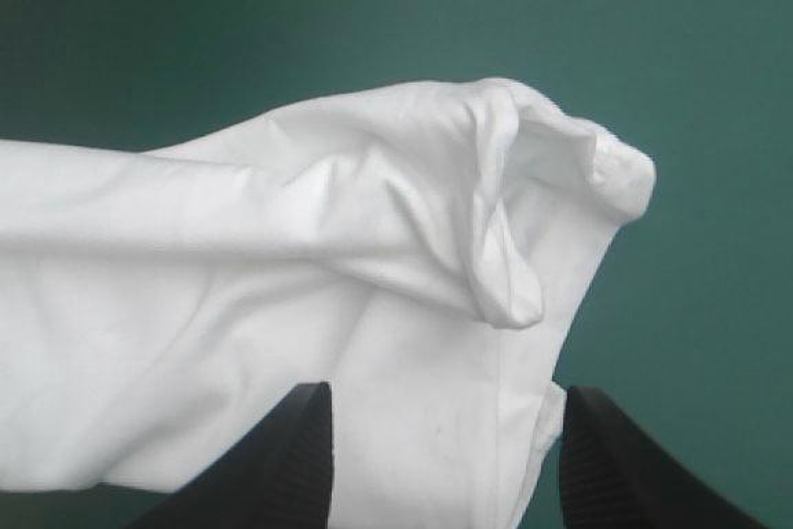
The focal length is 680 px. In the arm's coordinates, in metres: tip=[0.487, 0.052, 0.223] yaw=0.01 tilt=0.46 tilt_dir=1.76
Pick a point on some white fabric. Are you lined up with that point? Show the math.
White fabric: pixel (395, 244)
Going straight down, the gripper lands at: (470, 372)
Error right in the image ~ -0.024 m
Error up in the image ~ 0.044 m
Image right, in the arm's axes = (cos(yaw), sin(yaw)) = (cos(0.01), sin(0.01)) = (1.000, 0.010)
Image up, in the arm's axes = (-sin(yaw), cos(yaw)) = (-0.010, 1.000)
Move = error right * image right + error up * image up = -0.024 * (1.000, 0.010) + 0.044 * (-0.010, 1.000) = (-0.024, 0.044) m
Goal = tip + move = (0.487, 0.052) + (-0.024, 0.044) = (0.463, 0.096) m
Distance to move = sqrt((-0.024)**2 + 0.044**2) = 0.050 m
Lined up (within 0.02 m)? 0.050 >= 0.02, so no
